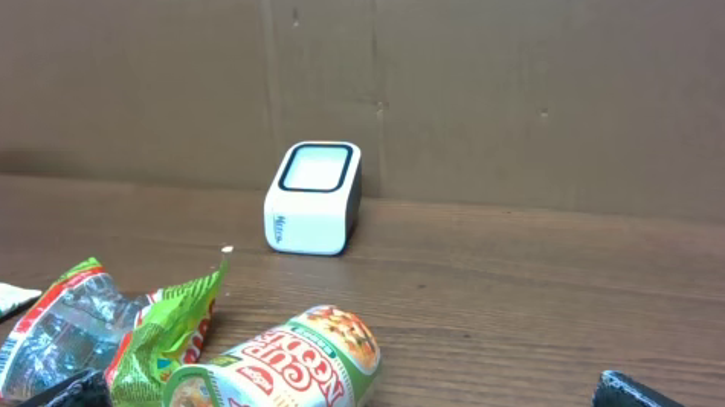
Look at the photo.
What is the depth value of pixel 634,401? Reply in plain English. Pixel 634,401 lies at roughly 8.1 centimetres from the camera.
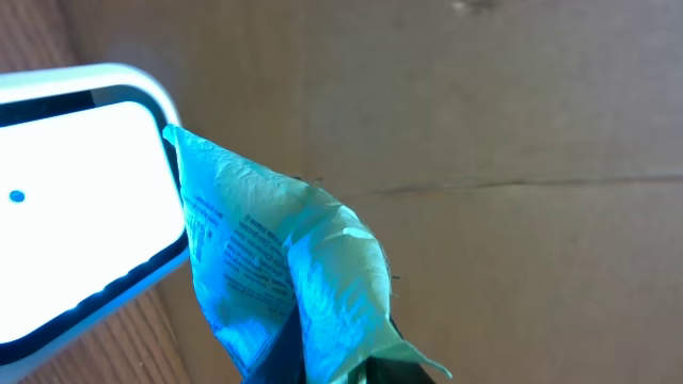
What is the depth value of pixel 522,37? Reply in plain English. Pixel 522,37 lies at roughly 17.7 centimetres from the camera.
